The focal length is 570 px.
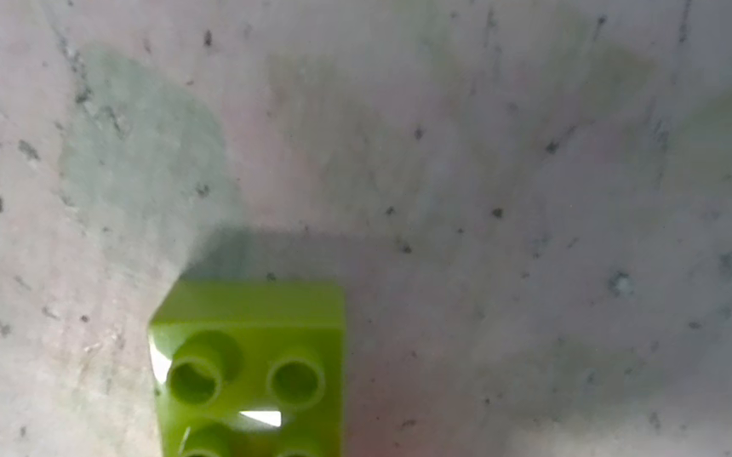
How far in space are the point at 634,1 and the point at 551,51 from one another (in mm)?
14

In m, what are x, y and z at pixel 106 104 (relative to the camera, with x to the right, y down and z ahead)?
(-0.045, -0.020, 0.099)

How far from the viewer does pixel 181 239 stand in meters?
0.10

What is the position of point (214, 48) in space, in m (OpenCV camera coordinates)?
(-0.026, -0.028, 0.098)

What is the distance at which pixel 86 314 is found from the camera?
10.8cm

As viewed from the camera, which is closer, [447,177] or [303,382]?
[303,382]

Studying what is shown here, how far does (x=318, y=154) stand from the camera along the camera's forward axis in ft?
0.34

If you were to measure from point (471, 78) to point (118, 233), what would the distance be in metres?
0.07

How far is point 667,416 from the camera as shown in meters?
0.12

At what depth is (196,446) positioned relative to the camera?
0.260ft

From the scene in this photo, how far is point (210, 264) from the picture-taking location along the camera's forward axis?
106 millimetres

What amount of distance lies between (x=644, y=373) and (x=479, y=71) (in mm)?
65

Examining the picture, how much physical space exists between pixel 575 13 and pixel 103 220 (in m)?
0.09

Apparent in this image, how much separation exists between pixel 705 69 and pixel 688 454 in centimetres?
7.2

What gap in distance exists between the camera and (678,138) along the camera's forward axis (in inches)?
4.21

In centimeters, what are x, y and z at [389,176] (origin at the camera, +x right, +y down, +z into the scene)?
(0.4, -0.8, 10.5)

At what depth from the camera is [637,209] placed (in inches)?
4.32

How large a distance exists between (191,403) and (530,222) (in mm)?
67

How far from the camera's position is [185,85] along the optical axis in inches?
3.90
